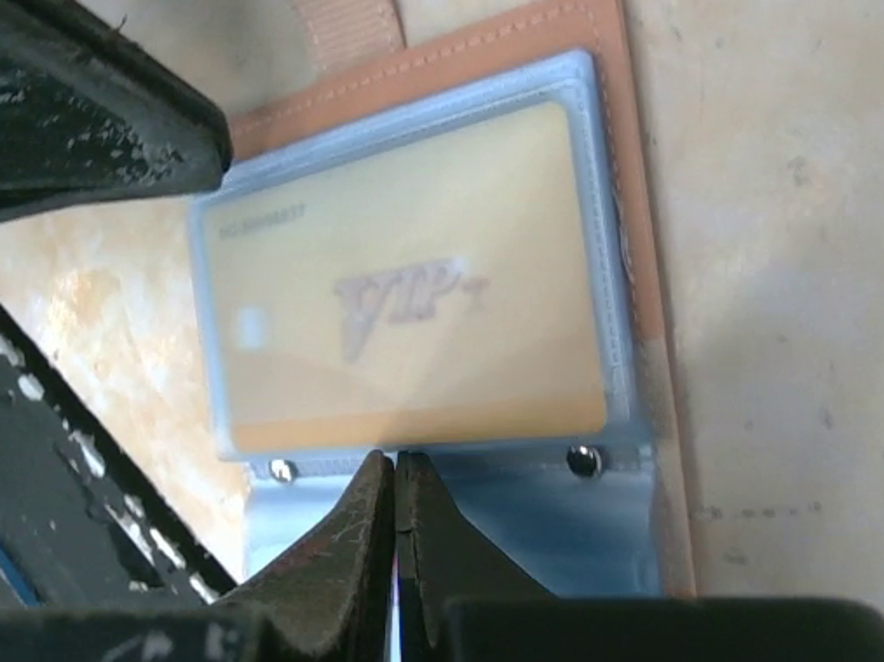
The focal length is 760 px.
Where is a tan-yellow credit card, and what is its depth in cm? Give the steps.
Location: (401, 286)
Edges: (393, 122), (424, 445)
Size in pixels = sqrt((424 - 393)**2 + (445 - 122)**2) = 324 px
Real size ~ 6.1 cm
Depth = focal length * real size / size in pixels = 760 * 6.1 / 324 = 14.3 cm
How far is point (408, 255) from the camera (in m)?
0.140
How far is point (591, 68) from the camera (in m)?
0.121
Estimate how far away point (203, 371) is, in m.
0.187
